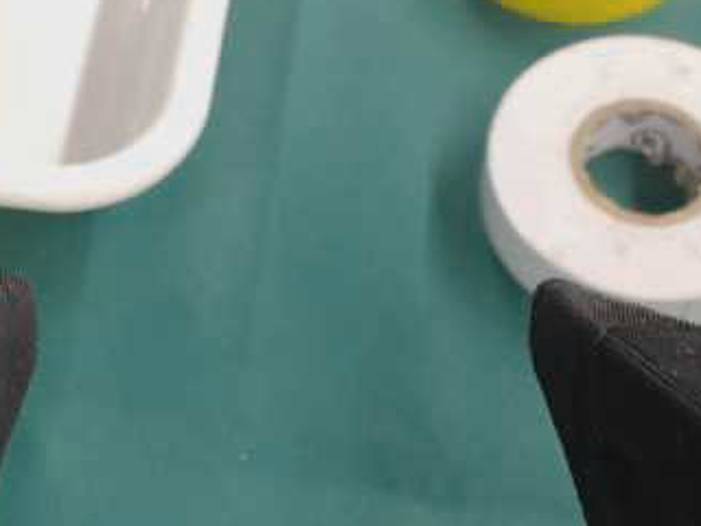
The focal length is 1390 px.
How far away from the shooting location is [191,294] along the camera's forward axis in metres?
0.346

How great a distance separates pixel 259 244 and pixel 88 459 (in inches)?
2.76

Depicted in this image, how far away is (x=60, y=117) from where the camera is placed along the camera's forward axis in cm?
36.9

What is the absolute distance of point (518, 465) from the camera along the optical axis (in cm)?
32.7

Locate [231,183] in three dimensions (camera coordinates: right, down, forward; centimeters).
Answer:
(-3.1, -2.1, 36.2)

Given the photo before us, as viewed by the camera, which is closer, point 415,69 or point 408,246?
point 408,246

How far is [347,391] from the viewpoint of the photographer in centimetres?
33.5

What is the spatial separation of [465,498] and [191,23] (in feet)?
0.424

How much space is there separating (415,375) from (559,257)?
44 millimetres

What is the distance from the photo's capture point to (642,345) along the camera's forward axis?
0.133 metres

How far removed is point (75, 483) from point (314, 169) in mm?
103

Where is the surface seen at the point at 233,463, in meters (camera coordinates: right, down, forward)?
(-0.027, 0.047, 0.324)

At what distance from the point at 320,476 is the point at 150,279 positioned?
67 millimetres

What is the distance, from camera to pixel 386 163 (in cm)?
36.7

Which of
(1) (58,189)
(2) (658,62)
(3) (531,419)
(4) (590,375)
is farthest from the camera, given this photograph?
(2) (658,62)

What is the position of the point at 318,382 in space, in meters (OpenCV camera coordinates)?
(-0.007, 0.029, 0.335)

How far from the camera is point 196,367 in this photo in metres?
0.336

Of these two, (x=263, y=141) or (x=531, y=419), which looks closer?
(x=531, y=419)

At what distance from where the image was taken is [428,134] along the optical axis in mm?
372

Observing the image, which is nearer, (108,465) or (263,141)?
(108,465)

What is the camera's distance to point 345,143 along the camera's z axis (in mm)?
370

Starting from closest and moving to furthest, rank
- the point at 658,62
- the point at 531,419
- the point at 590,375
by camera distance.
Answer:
the point at 590,375, the point at 531,419, the point at 658,62
